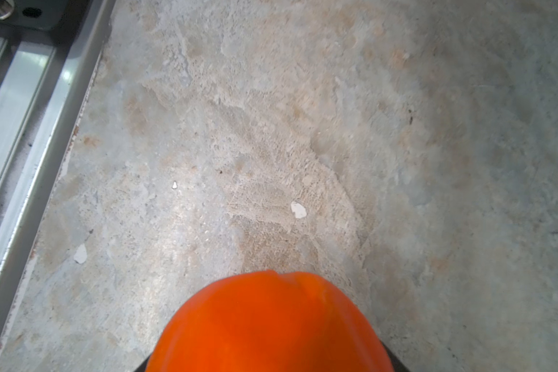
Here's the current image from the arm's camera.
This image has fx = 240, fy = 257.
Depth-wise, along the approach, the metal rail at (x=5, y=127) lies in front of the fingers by 3in.
